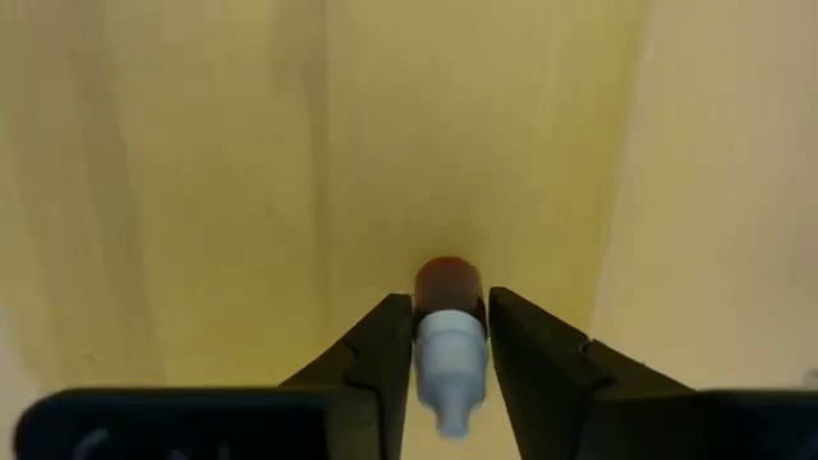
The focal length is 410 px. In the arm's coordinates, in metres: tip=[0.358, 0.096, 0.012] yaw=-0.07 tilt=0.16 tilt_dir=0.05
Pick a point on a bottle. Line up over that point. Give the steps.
Bottle: at (450, 306)
Spot straight below the gripper: (451, 301)
Error right in the picture ≈ -0.003 m
Error up in the picture ≈ 0.005 m
Picture right, in the arm's axes = (cos(yaw), sin(yaw)) = (cos(-0.07), sin(-0.07)) = (0.998, -0.070)
Picture up, in the arm's axes = (-sin(yaw), cos(yaw)) = (0.070, 0.998)
Move = error right × picture right + error up × picture up = -0.003 × (0.998, -0.070) + 0.005 × (0.070, 0.998) = (-0.003, 0.005) m
Goal = tip + move = (0.358, 0.096) + (-0.003, 0.005) = (0.355, 0.101) m
Distance to move = √((-0.003)² + 0.005²) = 0.006 m
Lined up before moving (within 0.02 m)? 0.006 < 0.02, so yes
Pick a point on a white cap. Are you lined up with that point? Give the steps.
White cap: at (450, 343)
Spot straight below the gripper: (451, 301)
Error right in the picture ≈ -0.005 m
Error up in the picture ≈ 0.002 m
Picture right, in the arm's axes = (cos(yaw), sin(yaw)) = (cos(-0.07), sin(-0.07)) = (0.998, -0.070)
Picture up, in the arm's axes = (-sin(yaw), cos(yaw)) = (0.070, 0.998)
Move = error right × picture right + error up × picture up = -0.005 × (0.998, -0.070) + 0.002 × (0.070, 0.998) = (-0.005, 0.002) m
Goal = tip + move = (0.358, 0.096) + (-0.005, 0.002) = (0.353, 0.098) m
Distance to move = √((-0.005)² + 0.002²) = 0.005 m
Lined up (within 0.02 m)? 0.005 < 0.02, so yes
